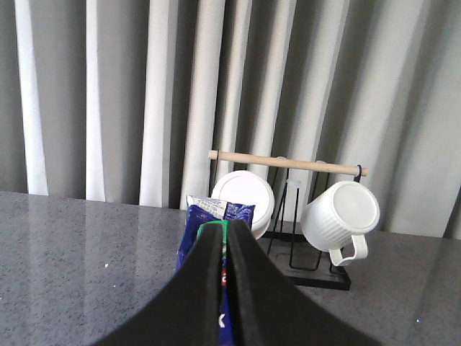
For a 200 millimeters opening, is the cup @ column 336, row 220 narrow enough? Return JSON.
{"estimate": true}
